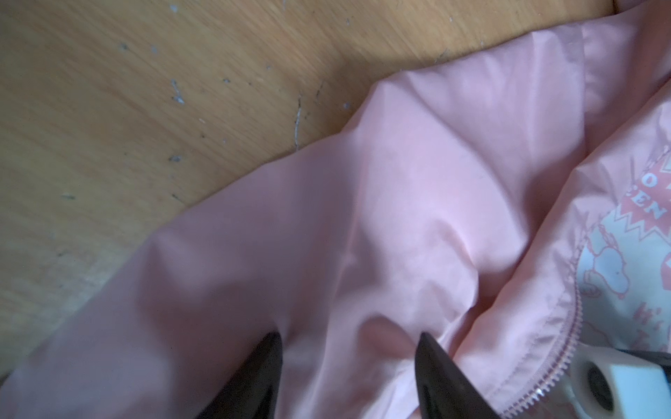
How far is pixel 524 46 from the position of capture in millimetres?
163

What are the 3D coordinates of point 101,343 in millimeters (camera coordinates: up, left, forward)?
(-44, 90, 86)

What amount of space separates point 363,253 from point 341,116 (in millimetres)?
65

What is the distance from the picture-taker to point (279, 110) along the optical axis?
0.11 meters

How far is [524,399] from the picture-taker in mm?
124

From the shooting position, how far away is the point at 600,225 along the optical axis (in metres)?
0.16

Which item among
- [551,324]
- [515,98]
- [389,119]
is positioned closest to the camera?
[389,119]

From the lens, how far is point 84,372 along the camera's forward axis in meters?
0.09

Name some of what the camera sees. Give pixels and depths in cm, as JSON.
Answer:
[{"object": "pink zipper teeth", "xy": [566, 359], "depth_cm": 12.5}]

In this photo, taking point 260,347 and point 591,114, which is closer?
point 260,347

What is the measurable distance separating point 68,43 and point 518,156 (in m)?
0.22

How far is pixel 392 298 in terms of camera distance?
0.12 m

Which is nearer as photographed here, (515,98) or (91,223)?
(91,223)

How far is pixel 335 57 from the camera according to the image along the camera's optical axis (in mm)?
117

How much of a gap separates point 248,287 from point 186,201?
4.2 cm

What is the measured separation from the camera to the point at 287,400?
0.10m

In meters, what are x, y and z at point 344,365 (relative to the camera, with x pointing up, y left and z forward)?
(-0.066, 0.001, 0.110)

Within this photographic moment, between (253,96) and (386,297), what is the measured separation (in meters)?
0.11
